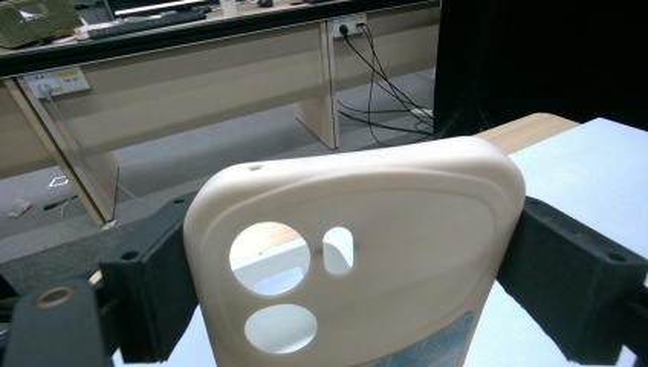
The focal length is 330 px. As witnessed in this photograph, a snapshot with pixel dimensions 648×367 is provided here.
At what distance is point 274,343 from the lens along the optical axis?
8.9 cm

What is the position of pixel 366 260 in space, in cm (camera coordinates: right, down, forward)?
(1.0, 1.9, 8.0)

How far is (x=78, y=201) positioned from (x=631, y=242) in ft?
6.88

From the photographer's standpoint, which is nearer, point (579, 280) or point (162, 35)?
point (579, 280)

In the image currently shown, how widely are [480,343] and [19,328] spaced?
303 mm

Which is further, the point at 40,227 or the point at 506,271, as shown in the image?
the point at 40,227

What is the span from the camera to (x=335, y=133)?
1831 millimetres

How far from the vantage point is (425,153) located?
0.247 ft

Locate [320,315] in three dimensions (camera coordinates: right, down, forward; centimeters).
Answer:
(-0.1, 3.4, 8.5)

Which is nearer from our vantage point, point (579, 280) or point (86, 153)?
point (579, 280)

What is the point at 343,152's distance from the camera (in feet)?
5.99

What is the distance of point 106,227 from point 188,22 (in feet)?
3.22

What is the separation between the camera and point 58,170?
199.3 cm

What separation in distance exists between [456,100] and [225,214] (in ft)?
5.03

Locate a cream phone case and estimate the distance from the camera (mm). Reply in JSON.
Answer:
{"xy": [359, 253], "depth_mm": 79}

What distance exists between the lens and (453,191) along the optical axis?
7.5 centimetres

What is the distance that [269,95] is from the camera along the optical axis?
1596mm

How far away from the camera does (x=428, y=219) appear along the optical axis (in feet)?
0.25
